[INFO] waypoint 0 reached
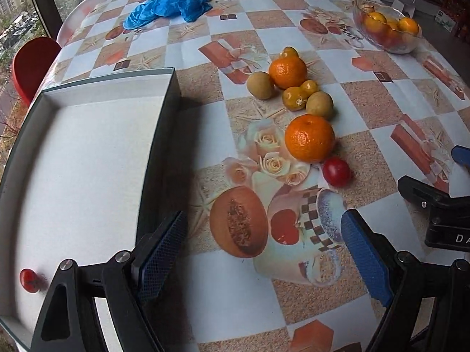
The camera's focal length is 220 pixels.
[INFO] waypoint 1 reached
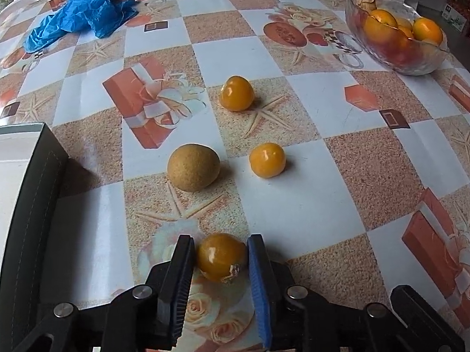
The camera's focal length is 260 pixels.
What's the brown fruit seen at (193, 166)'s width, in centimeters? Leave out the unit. 2.7
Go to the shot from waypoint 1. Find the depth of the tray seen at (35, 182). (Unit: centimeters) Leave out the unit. 11.9
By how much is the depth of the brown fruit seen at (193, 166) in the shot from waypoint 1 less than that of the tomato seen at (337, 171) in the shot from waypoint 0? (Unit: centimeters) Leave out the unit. 3.0
